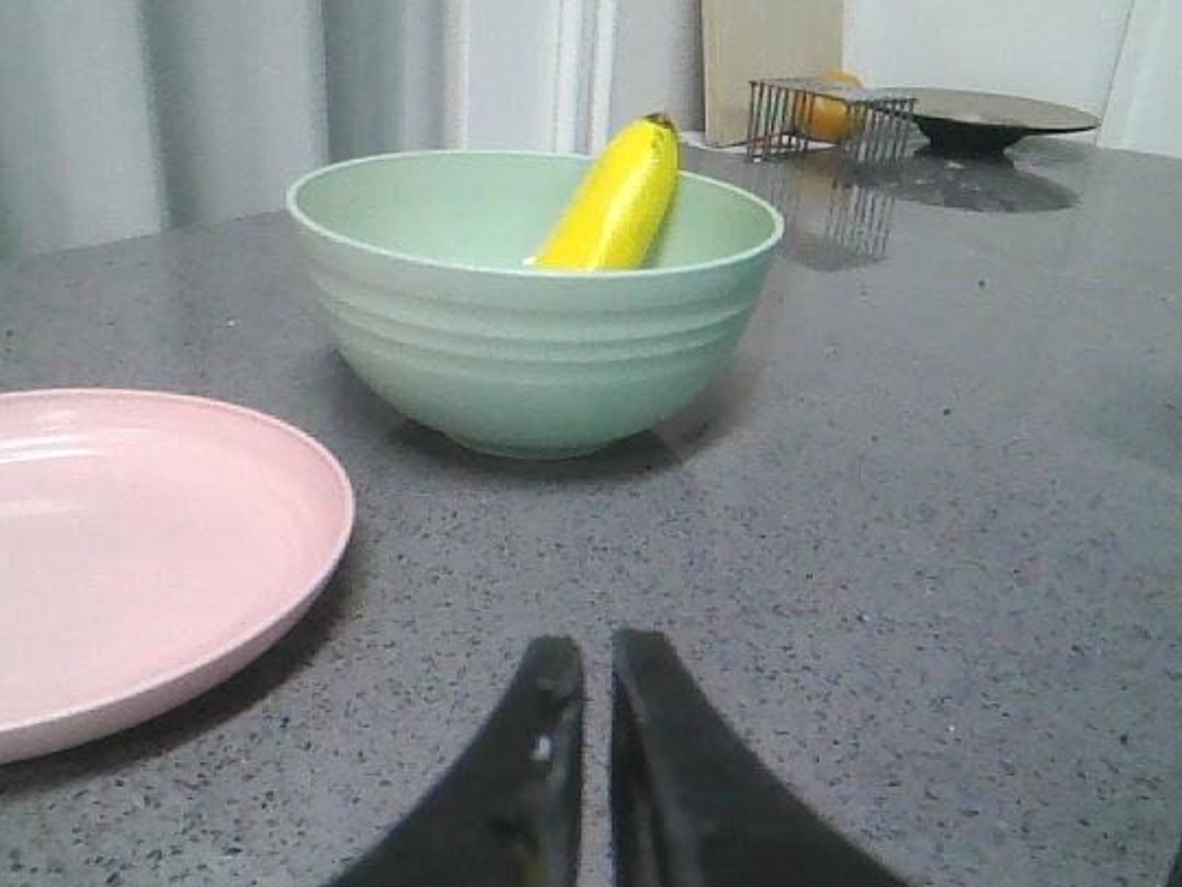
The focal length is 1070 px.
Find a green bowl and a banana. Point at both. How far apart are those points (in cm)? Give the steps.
Green bowl: pixel (518, 359), depth: about 36.3 cm
Banana: pixel (610, 221), depth: about 47.7 cm
Difference in the image plane: about 7.8 cm
Depth difference = 47.7 - 36.3 = 11.4 cm
Distance = sqrt(difference in the image plane^2 + depth difference^2) = sqrt(7.8^2 + 11.4^2) = 13.8 cm
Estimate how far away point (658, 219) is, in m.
0.49
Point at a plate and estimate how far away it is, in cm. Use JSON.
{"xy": [105, 549], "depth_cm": 35.2}
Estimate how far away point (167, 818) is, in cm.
26.1
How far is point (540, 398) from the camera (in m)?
0.38
